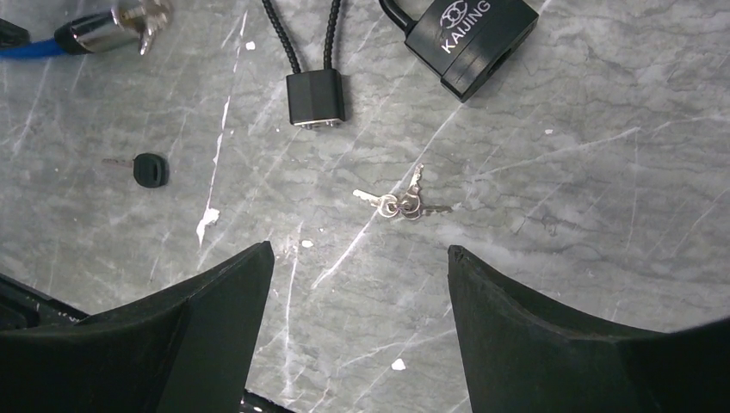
[request] If the black padlock at [467, 33] were pushed toward the right edge of the photo, would it get horizontally farther from the key at [148, 165]? Return JSON.
[reply] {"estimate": "yes"}
[request] A lid slides in horizontally and hides the black padlock at [467, 33] only after hiding the key at [148, 165]. From which side of the image does it enter: left or right? Return JSON.
[reply] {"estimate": "left"}
